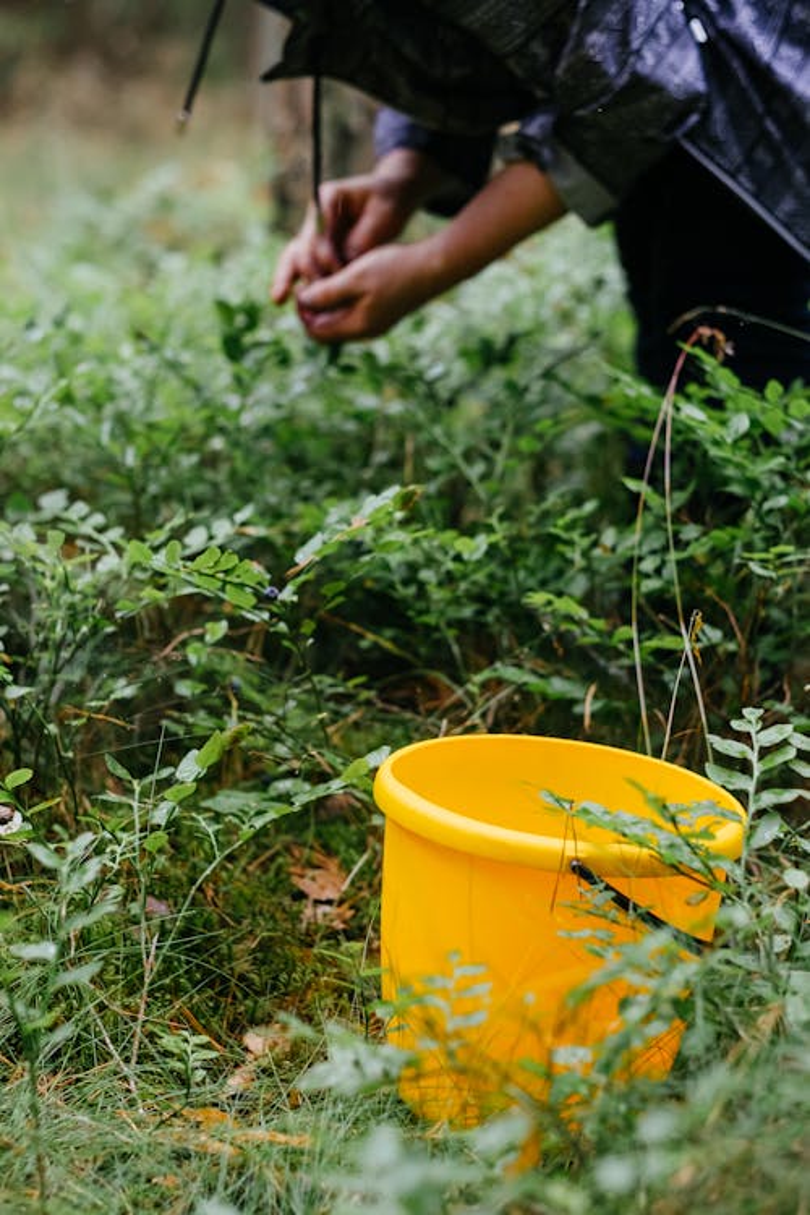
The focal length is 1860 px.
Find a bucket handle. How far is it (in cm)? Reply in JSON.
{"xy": [639, 909], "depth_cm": 126.4}
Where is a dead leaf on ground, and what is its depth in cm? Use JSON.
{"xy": [227, 1133], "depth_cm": 126.7}
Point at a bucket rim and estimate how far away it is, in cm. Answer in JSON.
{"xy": [543, 844], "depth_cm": 125.1}
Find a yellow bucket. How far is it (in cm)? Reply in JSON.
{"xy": [530, 906], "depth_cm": 127.2}
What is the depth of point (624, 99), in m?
1.744
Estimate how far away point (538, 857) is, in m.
1.250
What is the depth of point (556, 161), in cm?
184.6
